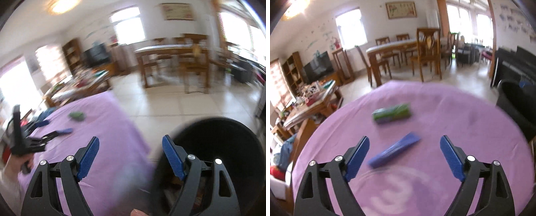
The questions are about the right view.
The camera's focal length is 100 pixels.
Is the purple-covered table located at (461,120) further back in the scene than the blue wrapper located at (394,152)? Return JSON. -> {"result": true}
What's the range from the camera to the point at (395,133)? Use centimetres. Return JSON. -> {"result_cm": 19.6}
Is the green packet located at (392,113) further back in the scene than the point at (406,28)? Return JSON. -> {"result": false}
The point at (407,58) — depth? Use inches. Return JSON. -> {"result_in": 107.5}
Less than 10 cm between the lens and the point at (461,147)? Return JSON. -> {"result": false}
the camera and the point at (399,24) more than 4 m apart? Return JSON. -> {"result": false}
